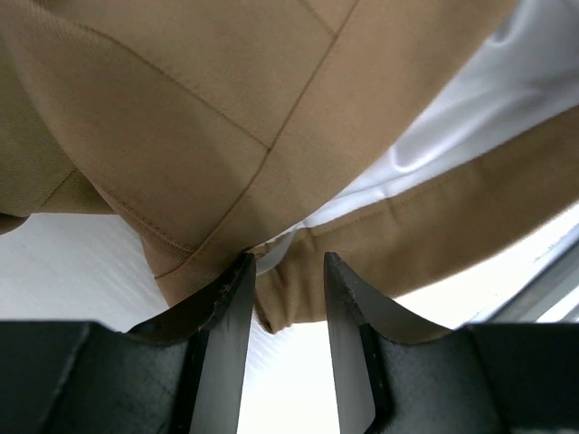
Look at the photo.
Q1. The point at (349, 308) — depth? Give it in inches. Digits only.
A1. 3.5

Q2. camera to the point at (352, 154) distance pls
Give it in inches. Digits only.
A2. 5.4

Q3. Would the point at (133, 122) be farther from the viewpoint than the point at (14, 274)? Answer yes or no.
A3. no

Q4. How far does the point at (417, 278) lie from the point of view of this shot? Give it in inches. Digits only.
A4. 6.6

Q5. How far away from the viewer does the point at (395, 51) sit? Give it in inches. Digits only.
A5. 5.0

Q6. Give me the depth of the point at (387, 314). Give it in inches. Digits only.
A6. 3.3

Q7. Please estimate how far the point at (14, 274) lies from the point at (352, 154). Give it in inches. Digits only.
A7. 6.7

